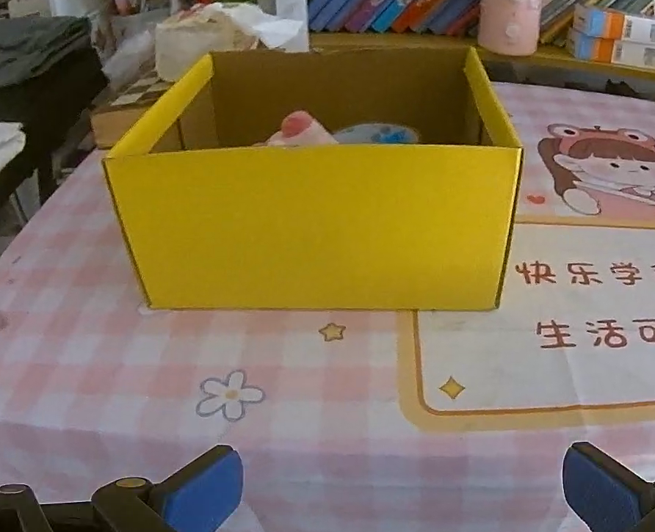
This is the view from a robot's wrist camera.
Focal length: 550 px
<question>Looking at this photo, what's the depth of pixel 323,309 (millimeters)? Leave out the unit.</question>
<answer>359</answer>
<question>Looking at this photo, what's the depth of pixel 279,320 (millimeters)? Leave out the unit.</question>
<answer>356</answer>
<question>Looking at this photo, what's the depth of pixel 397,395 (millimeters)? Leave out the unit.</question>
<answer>302</answer>
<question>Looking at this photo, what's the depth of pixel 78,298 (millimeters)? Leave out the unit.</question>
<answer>391</answer>
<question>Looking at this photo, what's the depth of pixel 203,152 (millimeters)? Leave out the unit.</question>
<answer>295</answer>
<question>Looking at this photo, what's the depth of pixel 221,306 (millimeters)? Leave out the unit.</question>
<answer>365</answer>
